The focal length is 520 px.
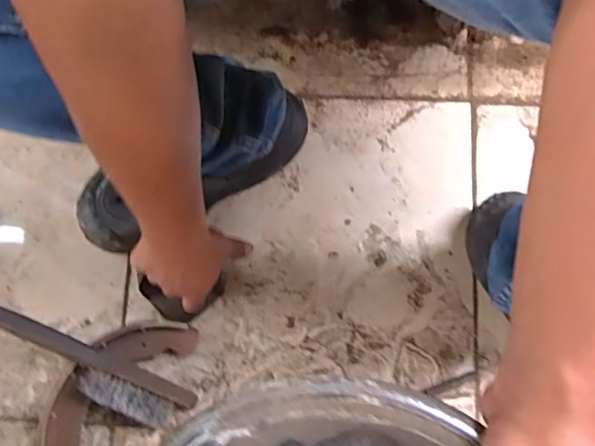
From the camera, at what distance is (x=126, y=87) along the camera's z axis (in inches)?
11.42

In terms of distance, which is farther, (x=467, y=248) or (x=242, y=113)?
(x=467, y=248)

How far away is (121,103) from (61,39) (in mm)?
47

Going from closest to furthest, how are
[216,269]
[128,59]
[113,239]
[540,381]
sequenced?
[540,381] < [128,59] < [216,269] < [113,239]

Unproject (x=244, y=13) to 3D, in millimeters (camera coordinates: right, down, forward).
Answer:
(-68, -266, 691)

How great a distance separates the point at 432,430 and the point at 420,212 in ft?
1.27

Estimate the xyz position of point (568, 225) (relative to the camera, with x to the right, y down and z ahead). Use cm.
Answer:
(11.9, 0.1, 23.3)

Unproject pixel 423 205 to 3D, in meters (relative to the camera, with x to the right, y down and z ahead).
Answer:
(0.149, -0.020, 0.627)

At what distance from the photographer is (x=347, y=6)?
2.277 ft

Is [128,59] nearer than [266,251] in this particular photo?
Yes

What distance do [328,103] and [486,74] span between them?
20.0 cm

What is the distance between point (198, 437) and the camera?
11.06 inches

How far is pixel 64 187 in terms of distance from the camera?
638 millimetres

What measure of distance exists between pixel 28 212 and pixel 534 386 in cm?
59.1

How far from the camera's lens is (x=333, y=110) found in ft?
2.17

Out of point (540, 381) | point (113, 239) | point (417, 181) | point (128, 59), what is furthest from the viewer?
point (417, 181)

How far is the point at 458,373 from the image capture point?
1.886 ft

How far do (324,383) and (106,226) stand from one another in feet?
1.24

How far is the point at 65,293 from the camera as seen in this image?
23.63 inches

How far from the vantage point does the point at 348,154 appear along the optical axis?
645 millimetres

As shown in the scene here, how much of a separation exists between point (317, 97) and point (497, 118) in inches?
8.66

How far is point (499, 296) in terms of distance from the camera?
511 mm

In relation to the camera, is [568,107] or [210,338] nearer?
[568,107]
